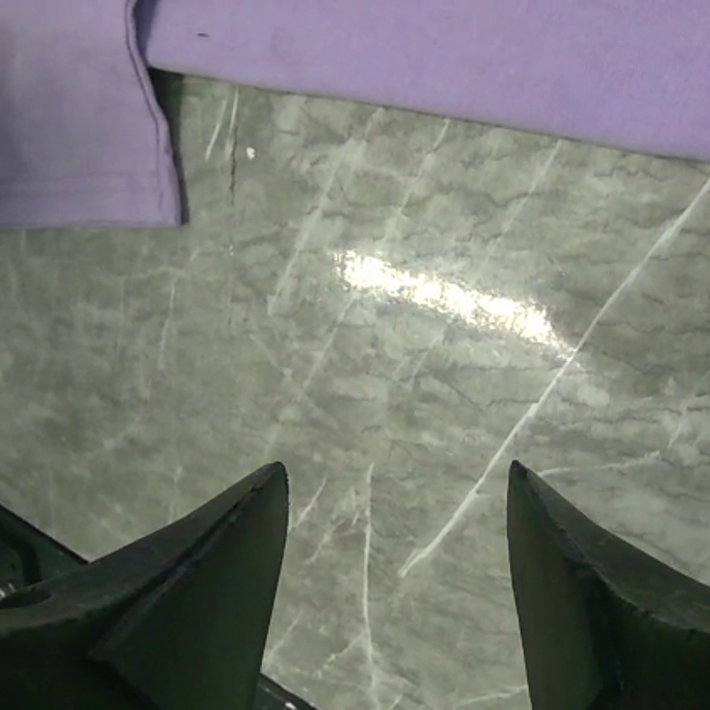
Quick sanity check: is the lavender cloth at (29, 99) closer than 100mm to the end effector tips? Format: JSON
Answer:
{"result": false}
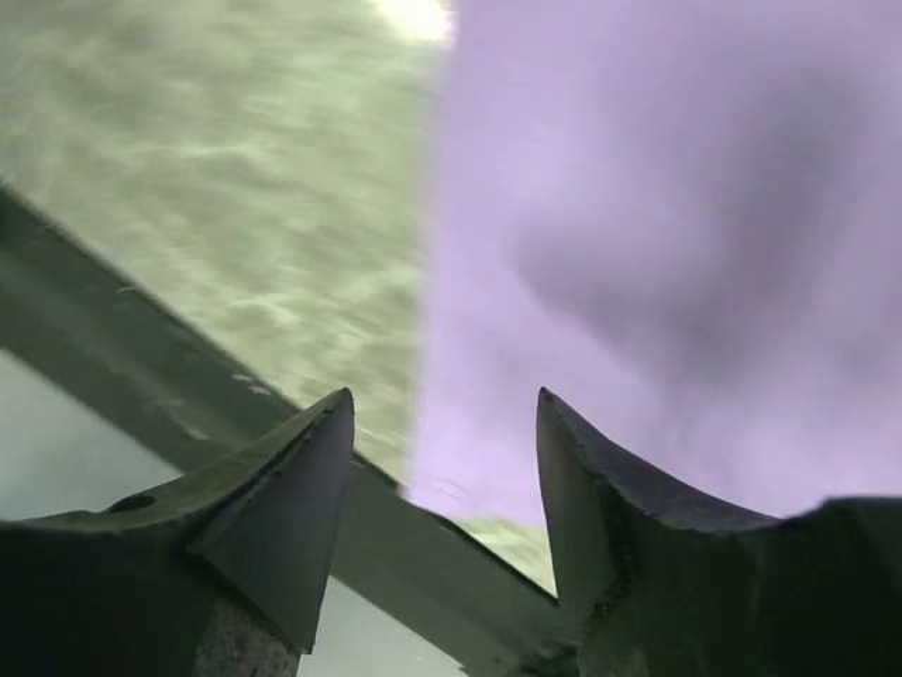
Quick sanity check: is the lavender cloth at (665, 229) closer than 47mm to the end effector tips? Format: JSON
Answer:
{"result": false}
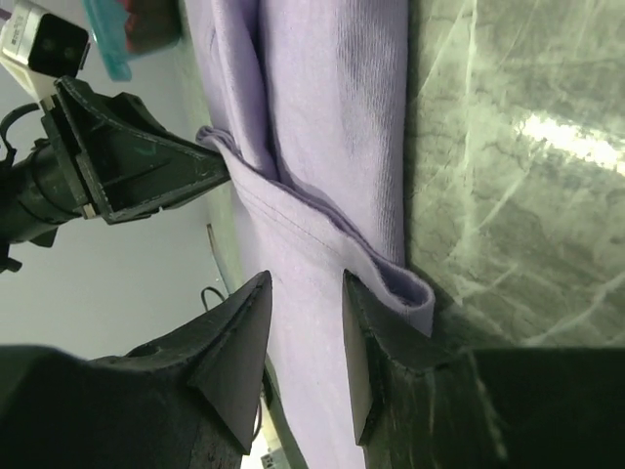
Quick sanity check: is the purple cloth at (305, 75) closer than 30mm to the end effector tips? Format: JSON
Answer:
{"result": false}
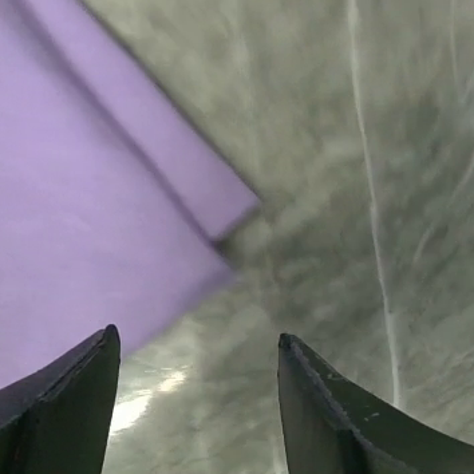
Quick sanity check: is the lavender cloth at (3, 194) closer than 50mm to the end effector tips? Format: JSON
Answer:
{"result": false}
